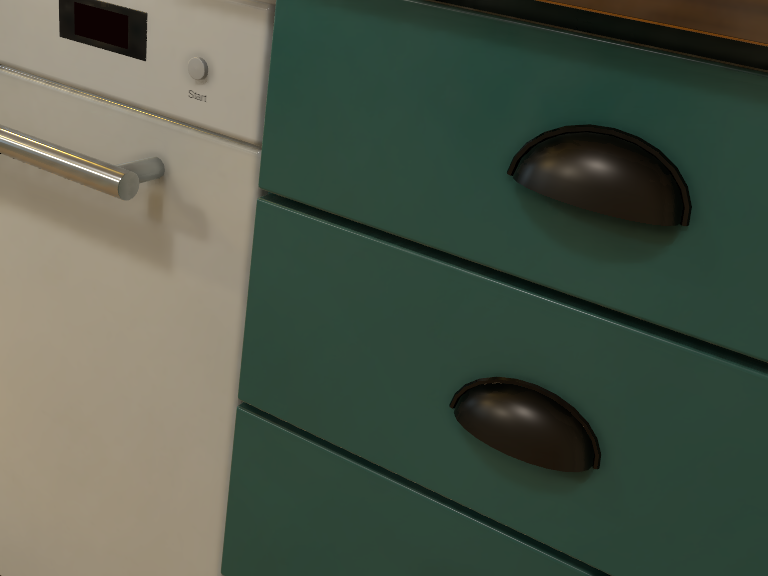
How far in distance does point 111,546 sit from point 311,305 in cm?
43.5

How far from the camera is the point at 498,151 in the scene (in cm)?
42.5

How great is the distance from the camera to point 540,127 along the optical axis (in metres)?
0.41

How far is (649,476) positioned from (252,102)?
1.186 feet

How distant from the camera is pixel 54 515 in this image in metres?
0.81

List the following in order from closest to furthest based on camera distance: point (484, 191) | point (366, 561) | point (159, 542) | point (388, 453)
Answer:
point (484, 191)
point (388, 453)
point (366, 561)
point (159, 542)

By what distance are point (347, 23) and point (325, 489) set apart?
348mm

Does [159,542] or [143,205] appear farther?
[159,542]

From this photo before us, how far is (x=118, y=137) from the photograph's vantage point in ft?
1.92

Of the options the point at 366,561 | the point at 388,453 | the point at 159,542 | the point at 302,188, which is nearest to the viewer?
the point at 302,188

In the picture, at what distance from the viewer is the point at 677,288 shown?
0.40 metres

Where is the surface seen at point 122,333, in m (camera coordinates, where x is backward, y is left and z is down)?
(-0.659, 0.237, 0.041)

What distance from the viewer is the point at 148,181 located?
0.59 m

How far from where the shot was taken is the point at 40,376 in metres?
0.74

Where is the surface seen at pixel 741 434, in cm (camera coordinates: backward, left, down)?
(-41.3, -20.3, 8.3)

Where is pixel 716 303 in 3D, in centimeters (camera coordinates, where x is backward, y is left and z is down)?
(-39.6, -18.1, 0.8)

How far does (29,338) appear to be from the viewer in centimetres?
72.5

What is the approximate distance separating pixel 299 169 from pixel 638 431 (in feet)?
0.90

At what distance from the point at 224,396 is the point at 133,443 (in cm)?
14.3

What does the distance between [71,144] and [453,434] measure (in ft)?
1.31

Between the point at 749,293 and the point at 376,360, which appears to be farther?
the point at 376,360

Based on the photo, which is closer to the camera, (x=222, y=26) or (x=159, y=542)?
(x=222, y=26)

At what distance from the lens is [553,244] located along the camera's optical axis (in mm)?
428
